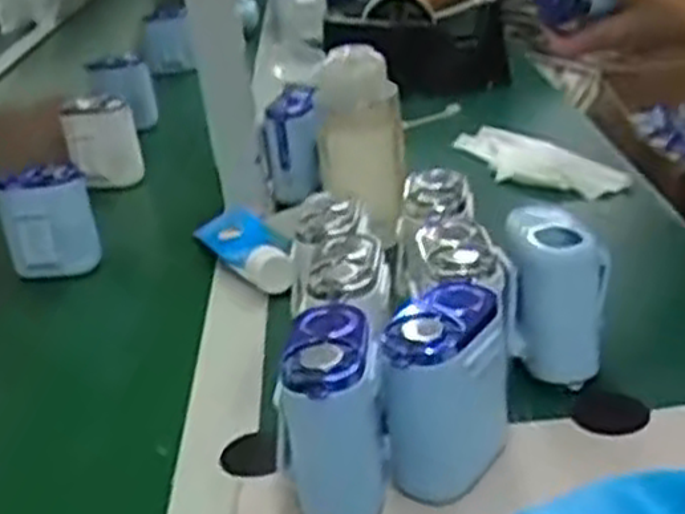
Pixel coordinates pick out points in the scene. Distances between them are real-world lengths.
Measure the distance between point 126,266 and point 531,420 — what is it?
563 mm

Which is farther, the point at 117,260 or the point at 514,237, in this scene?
the point at 117,260

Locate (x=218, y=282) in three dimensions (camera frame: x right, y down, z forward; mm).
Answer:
(-90, 18, 692)

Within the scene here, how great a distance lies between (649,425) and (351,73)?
1.075 ft

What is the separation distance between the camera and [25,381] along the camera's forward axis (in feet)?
3.16

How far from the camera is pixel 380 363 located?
0.42m

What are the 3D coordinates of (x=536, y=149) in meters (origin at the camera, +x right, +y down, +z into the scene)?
(0.173, -0.096, 0.859)

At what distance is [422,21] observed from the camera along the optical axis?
1103 millimetres

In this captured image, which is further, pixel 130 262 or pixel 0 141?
pixel 0 141

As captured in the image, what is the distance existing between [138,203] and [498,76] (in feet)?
1.43

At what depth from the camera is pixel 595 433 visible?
47.9 cm

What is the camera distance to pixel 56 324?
0.96 metres

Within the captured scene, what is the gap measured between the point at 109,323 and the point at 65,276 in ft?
0.71

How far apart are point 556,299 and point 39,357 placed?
0.62 metres

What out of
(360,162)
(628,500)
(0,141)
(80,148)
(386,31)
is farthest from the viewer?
(0,141)

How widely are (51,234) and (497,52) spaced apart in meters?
0.57

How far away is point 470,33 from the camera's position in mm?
1126

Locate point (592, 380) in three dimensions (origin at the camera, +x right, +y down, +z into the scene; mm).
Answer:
(132, 65, 515)

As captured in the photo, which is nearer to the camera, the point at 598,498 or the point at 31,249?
the point at 598,498

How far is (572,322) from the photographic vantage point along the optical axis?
511 mm

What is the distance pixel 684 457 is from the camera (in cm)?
46.4

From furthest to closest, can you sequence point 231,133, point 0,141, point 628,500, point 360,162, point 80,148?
point 0,141 > point 80,148 > point 231,133 > point 360,162 > point 628,500

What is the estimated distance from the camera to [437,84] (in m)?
1.16
